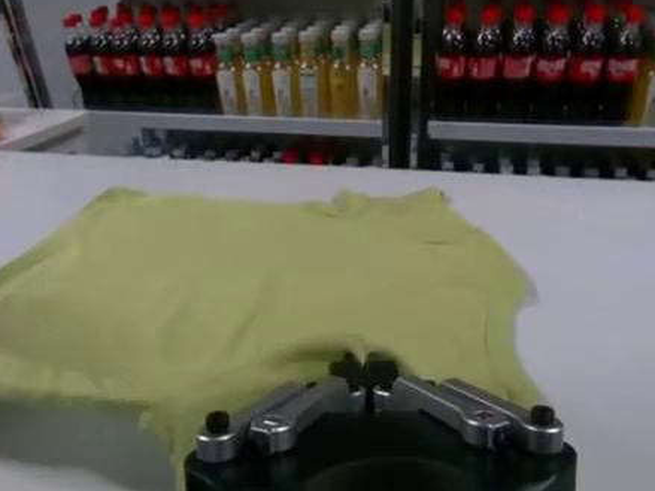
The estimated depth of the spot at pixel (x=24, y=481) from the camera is 0.305 metres.
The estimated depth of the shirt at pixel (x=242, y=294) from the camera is 0.460 metres.
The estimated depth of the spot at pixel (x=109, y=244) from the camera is 0.562 metres.
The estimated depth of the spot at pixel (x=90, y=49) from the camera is 1.331 metres.
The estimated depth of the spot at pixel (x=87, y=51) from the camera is 1.335 metres.
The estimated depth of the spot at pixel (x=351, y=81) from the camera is 1.187 metres.
